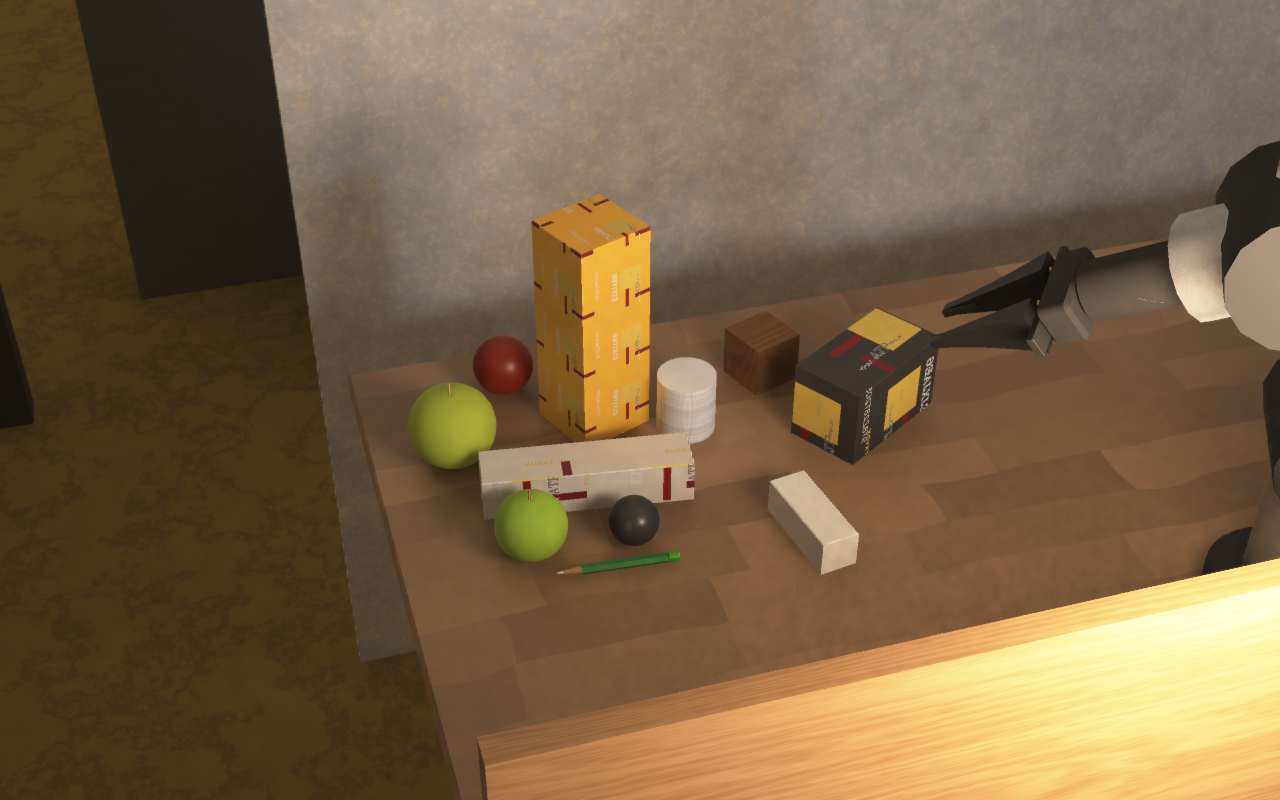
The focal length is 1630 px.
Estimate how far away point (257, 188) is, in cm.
290.7
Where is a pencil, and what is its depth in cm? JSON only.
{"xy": [623, 563], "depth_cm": 134.2}
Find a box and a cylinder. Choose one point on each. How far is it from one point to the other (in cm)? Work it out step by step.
Box: pixel (863, 385), depth: about 141.9 cm
Cylinder: pixel (686, 398), depth: about 144.7 cm
Difference in the image plane: about 15.4 cm
Depth difference = 144.7 - 141.9 = 2.8 cm
Distance = sqrt(difference in the image plane^2 + depth difference^2) = sqrt(15.4^2 + 2.8^2) = 15.7 cm
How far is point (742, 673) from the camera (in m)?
1.254
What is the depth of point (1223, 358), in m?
1.585
